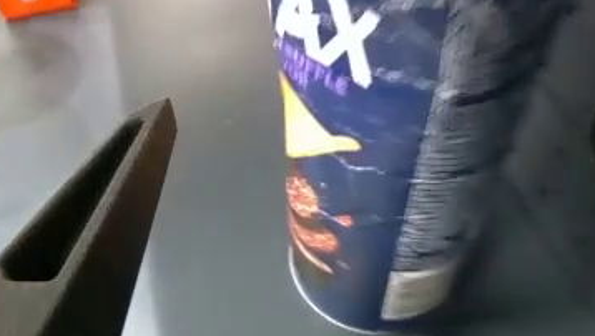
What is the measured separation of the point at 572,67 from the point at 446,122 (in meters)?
0.087

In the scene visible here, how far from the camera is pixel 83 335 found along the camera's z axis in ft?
0.278

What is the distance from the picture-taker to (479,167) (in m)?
0.128

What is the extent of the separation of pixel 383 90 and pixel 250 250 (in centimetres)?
14.8

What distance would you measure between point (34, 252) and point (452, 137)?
0.080 meters

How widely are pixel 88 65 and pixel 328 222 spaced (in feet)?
0.708

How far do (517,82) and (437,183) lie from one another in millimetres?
31

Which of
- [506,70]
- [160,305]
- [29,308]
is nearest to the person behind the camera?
[29,308]

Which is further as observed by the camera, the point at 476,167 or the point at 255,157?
the point at 255,157

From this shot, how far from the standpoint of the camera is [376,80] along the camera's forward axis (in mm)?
107

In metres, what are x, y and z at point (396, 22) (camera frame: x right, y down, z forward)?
(0.017, -0.026, 0.095)

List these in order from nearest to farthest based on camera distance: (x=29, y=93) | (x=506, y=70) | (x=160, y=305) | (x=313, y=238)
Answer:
(x=506, y=70) < (x=313, y=238) < (x=160, y=305) < (x=29, y=93)

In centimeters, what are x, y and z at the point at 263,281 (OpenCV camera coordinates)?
(-1.3, 4.7, 23.3)

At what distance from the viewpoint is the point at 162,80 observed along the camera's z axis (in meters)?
0.307

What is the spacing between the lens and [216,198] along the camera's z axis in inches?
10.19

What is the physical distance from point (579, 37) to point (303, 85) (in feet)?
0.330

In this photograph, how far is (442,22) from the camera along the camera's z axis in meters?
0.092

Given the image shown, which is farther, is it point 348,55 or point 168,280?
point 168,280

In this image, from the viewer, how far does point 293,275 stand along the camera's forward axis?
0.234 metres

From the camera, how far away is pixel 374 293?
6.86 inches

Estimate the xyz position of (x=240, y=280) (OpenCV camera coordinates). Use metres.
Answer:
(-0.023, 0.046, 0.234)

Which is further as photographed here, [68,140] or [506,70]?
[68,140]

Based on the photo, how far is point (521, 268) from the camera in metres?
0.225
